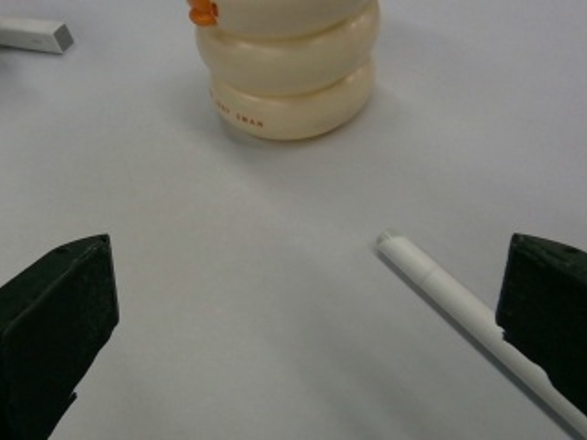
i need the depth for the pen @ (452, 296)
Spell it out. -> seventeen centimetres
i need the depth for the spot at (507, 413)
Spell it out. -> fifteen centimetres
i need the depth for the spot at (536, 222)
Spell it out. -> twenty centimetres
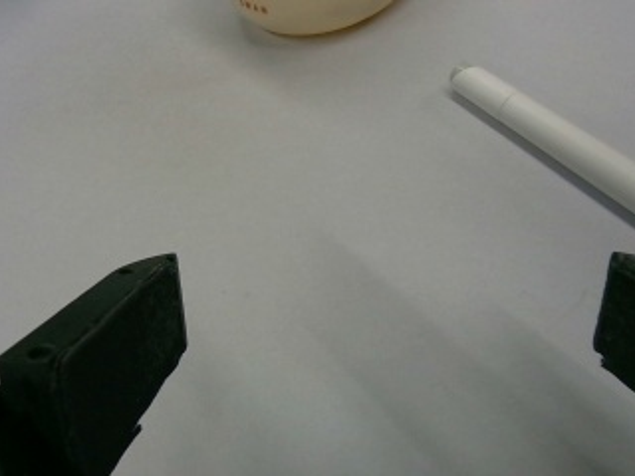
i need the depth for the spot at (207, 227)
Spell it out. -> seventeen centimetres
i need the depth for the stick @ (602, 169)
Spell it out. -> fourteen centimetres
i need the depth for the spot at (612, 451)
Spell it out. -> ten centimetres
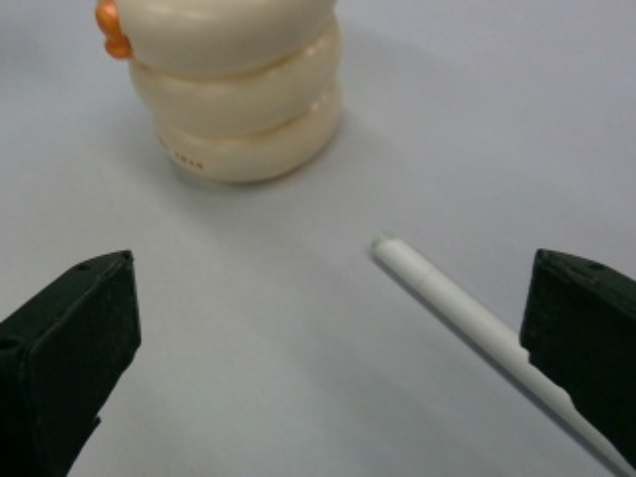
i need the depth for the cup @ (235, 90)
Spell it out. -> seventeen centimetres
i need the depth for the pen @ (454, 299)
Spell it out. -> eighteen centimetres
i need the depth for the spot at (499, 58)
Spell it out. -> twenty-seven centimetres
